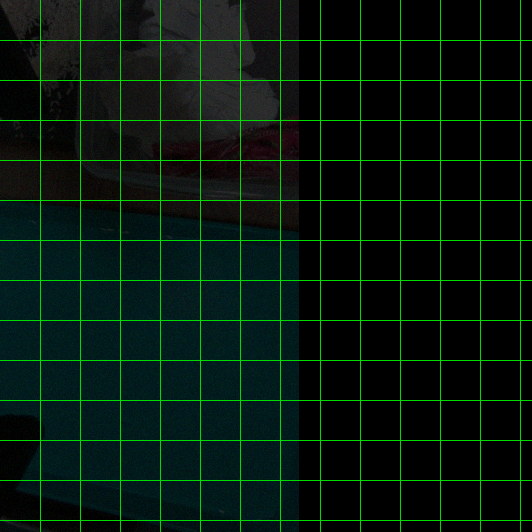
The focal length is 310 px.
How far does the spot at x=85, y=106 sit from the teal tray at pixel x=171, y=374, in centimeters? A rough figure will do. 24
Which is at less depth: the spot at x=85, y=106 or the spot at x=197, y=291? spot at x=85, y=106
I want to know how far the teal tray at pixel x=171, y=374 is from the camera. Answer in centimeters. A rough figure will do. 30
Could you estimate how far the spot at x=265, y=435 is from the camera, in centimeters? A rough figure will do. 29
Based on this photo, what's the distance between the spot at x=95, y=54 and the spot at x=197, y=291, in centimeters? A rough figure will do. 21
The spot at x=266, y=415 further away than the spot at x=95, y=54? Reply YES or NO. YES.
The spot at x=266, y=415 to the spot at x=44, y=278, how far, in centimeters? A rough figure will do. 25
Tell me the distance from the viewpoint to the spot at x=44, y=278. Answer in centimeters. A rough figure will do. 31
